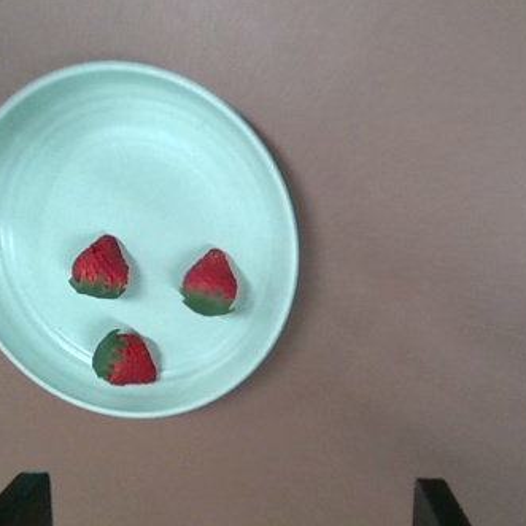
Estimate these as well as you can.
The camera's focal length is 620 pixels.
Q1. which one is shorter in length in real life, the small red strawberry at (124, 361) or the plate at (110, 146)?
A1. small red strawberry

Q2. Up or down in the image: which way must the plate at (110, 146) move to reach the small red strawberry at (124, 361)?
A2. down

